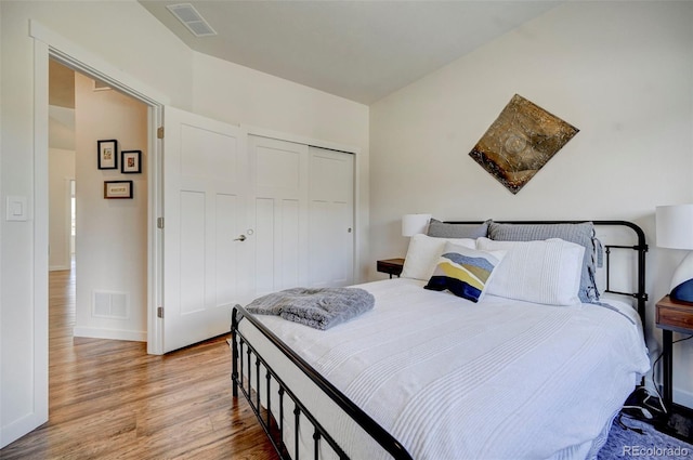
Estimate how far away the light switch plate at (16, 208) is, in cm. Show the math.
Endpoints: (16, 196), (16, 221)
Real size ≈ 12.4 cm
Size in pixels = 221 − 196 = 25 px
Focal length ≈ 300 px
Distance = focal length × real size ÷ size in pixels = 300 × 12.4 ÷ 25 = 148.8 cm
